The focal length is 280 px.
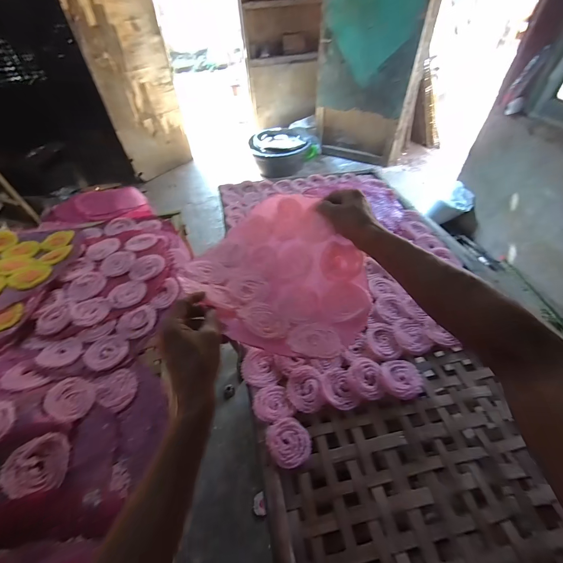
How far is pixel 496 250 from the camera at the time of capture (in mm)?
1835

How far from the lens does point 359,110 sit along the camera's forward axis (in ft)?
8.09

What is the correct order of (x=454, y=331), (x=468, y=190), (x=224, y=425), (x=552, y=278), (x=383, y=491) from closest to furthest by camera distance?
1. (x=454, y=331)
2. (x=383, y=491)
3. (x=224, y=425)
4. (x=552, y=278)
5. (x=468, y=190)

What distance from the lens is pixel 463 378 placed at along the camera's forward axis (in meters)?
0.53

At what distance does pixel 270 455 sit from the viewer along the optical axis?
45.2cm

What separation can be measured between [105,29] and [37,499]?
2.78 m

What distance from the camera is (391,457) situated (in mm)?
461

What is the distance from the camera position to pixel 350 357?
56.1 cm

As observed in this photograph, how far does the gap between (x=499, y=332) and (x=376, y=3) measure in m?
2.65

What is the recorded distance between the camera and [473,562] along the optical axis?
1.226ft

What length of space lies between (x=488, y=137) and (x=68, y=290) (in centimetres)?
218.8

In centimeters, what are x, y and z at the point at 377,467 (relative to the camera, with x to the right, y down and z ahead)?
(15.5, 29.9, 45.6)

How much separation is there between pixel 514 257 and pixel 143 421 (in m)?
2.11

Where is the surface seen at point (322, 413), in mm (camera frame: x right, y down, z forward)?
(73, 237, 507)

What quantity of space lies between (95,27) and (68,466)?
8.922ft

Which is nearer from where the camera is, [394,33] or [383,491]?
[383,491]

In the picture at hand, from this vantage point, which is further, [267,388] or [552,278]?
[552,278]

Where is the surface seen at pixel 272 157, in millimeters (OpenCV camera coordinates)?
(-83, -1100, 2515)

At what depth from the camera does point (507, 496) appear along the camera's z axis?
0.42m

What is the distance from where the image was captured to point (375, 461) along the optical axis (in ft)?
1.51

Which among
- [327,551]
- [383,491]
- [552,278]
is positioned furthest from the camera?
[552,278]

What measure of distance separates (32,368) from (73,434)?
0.16 metres

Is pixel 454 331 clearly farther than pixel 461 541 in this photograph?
No
